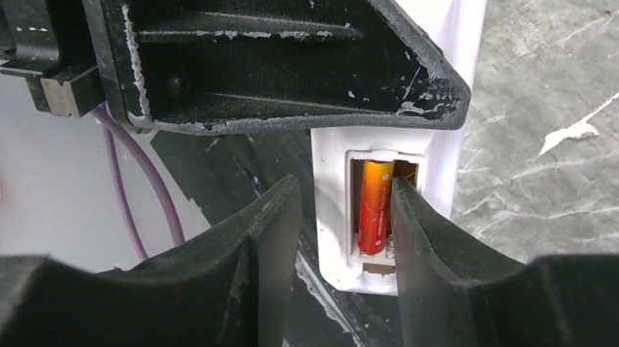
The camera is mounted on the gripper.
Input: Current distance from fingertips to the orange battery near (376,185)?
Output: 1.9cm.
